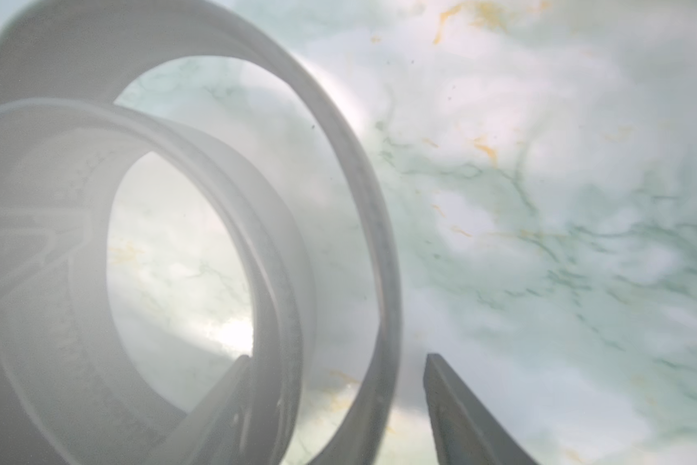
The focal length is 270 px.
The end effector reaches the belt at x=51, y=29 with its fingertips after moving 10 cm to the left, 10 cm up and 5 cm forward.
